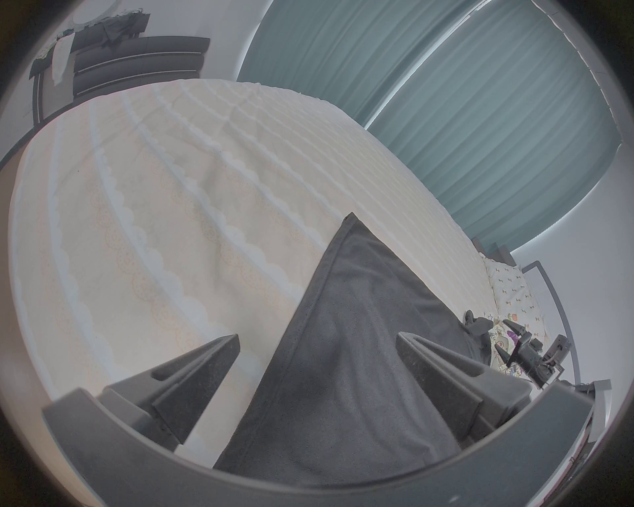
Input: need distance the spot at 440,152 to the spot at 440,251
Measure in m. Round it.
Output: 1.14 m.
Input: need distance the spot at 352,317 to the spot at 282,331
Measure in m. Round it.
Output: 0.08 m.
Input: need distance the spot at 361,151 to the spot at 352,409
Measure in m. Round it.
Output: 0.68 m.
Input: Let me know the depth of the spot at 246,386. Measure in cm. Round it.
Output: 10 cm.
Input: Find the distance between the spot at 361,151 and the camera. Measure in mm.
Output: 550 mm.
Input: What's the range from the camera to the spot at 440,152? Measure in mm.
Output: 1035 mm.
